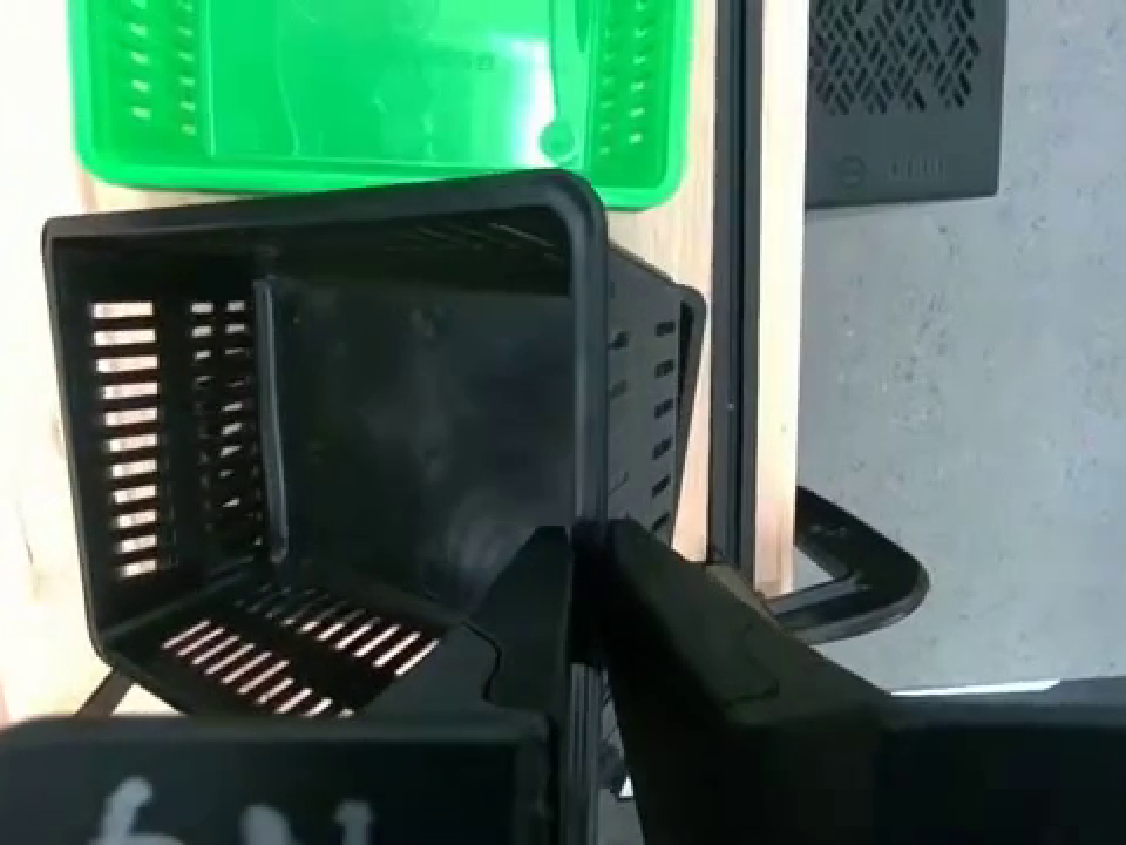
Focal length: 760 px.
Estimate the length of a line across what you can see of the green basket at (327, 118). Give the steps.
Actual size ~ 16.7 cm
Edges: (76, 103), (686, 103)
Apparent size = 686 - 76 = 610 px
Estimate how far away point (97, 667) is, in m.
0.35
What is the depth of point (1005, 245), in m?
1.20
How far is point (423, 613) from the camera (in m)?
0.20
